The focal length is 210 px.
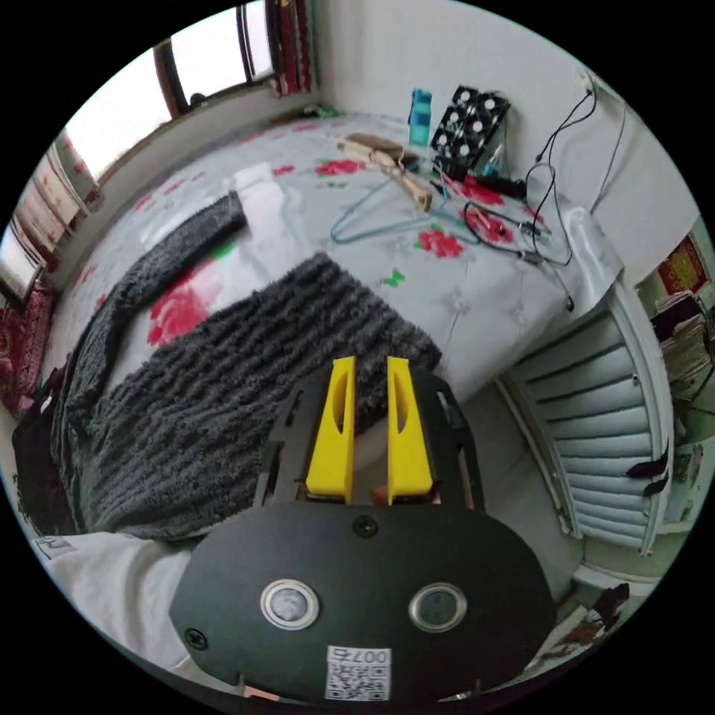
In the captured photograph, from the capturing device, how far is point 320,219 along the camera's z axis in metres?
0.393

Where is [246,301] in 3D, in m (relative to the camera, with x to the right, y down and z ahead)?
(-0.184, -0.101, 0.302)

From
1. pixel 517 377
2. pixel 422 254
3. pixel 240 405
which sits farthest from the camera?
pixel 517 377

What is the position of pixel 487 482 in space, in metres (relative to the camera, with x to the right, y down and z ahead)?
(0.793, 0.732, 1.031)

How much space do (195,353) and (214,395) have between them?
8.6cm

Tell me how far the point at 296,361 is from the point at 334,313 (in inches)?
3.42

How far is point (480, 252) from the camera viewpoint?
1.191 ft

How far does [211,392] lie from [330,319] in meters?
0.205

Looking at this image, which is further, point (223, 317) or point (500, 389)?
point (500, 389)

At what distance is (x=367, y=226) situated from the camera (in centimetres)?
38.2

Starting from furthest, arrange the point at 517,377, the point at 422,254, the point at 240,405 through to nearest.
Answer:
the point at 517,377 → the point at 422,254 → the point at 240,405

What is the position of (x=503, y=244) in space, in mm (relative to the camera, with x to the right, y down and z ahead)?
(339, -281, 378)

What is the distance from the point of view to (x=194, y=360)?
0.274 metres

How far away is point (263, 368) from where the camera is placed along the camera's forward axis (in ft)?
0.887

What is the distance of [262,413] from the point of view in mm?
243

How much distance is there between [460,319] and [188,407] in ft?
1.469

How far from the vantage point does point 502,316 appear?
1.047 feet

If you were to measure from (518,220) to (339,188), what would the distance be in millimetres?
533

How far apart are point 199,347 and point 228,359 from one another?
7.0cm

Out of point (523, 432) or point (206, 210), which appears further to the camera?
point (523, 432)

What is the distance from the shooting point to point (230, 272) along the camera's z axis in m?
0.352

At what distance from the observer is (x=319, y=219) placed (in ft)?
1.289

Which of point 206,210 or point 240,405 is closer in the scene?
point 240,405
